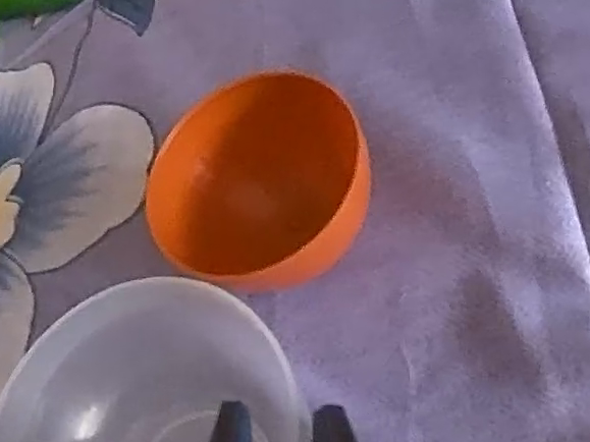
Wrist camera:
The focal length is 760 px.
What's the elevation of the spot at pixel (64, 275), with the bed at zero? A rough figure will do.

0 centimetres

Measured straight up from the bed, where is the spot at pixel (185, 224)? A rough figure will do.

2 centimetres

